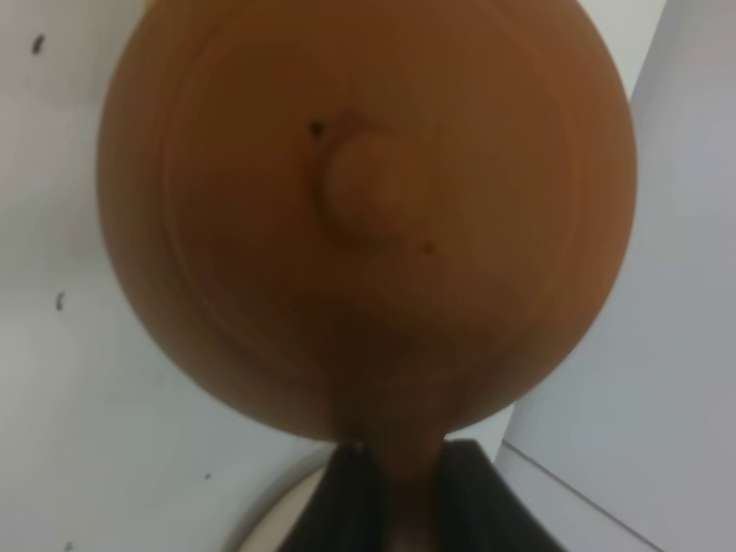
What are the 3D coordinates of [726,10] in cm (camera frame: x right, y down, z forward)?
(20.5, -15.1, 43.2)

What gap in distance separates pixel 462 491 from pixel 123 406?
0.176 m

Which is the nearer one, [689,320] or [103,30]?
[103,30]

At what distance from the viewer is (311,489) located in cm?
35.5

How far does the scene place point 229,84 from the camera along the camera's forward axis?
0.349ft

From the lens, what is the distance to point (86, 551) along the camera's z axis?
262 mm

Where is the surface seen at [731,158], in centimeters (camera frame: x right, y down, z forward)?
(21.6, -7.0, 44.9)

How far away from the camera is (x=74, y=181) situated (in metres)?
0.197

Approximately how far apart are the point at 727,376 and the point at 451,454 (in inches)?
17.07

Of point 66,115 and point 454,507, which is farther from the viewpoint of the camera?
point 66,115

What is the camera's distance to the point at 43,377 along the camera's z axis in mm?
217

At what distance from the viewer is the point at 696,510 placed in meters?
0.512

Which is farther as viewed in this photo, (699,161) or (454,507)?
(699,161)

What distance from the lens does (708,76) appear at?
0.447 m

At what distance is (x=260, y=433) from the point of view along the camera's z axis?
0.313 m

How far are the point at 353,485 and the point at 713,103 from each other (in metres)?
0.427

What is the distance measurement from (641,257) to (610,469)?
164 millimetres

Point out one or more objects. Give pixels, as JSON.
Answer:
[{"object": "brown teapot", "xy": [361, 209]}]
